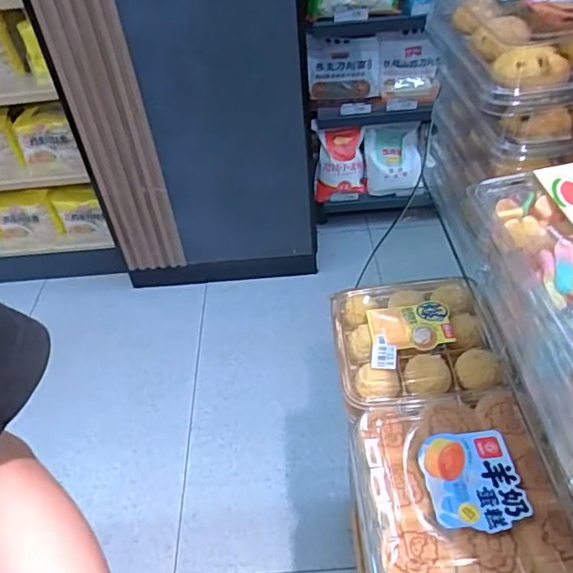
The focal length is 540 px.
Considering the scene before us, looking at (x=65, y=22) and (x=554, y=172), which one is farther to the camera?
(x=65, y=22)

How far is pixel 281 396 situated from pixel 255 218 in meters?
0.61

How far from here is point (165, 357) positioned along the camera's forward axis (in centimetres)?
163.8

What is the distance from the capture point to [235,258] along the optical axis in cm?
178.1

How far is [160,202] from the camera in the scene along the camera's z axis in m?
1.62

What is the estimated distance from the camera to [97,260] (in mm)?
1842

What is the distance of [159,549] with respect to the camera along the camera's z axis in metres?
1.22

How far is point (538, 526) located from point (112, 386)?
128.7 cm

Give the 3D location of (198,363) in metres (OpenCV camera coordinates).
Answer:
(-0.259, 0.227, 1.609)

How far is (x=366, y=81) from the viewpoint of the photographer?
65.62 inches

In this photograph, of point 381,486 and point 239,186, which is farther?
point 239,186

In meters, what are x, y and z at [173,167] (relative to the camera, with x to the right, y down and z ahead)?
(-0.373, -0.392, 1.796)

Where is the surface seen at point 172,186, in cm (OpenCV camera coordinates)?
(-37.6, -33.2, 179.9)

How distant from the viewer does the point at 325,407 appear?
1.42 metres

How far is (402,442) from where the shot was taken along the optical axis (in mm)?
605

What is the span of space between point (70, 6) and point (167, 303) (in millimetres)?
887

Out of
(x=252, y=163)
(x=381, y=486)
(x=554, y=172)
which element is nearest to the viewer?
(x=554, y=172)

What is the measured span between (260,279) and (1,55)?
966mm

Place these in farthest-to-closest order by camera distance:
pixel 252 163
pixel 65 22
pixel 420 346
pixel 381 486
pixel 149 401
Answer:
pixel 252 163 > pixel 149 401 > pixel 65 22 > pixel 420 346 > pixel 381 486

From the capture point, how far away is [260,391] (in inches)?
59.20

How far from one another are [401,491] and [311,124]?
4.673 ft

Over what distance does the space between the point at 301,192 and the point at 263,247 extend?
0.710ft

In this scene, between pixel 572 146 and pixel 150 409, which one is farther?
pixel 150 409
